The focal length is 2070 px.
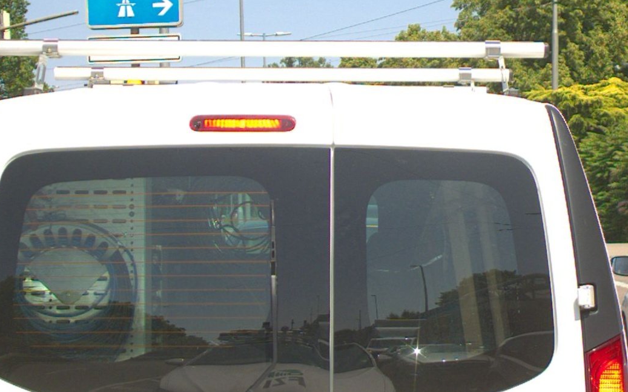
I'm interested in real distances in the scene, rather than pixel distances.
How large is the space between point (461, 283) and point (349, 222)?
1.94 ft

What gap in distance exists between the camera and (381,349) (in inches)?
175

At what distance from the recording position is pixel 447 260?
5042 millimetres

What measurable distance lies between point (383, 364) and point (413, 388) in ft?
0.27

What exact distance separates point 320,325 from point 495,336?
20.0 inches

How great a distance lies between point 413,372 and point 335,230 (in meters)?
0.34

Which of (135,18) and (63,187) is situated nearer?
(63,187)

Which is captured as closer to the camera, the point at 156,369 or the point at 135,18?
the point at 156,369

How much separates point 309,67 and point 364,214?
0.37m

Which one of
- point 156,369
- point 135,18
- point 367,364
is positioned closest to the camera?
point 367,364

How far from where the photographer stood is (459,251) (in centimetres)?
494

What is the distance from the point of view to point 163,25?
26.4 metres

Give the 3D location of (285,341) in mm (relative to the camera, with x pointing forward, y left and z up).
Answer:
(4408, 60, -308)

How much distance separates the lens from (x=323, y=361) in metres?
4.40

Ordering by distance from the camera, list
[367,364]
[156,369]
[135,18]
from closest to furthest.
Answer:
1. [367,364]
2. [156,369]
3. [135,18]

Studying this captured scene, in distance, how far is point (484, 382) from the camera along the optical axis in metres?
4.74

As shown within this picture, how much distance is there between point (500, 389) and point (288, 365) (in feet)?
1.52

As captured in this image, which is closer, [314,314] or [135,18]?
[314,314]

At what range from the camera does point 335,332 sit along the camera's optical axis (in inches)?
172

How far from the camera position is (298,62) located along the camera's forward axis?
15.8ft

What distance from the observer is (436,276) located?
5251mm

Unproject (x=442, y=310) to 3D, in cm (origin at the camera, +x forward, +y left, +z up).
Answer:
(535, -33, -29)

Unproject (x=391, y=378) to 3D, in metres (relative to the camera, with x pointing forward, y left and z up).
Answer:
(4.41, -0.16, -0.39)
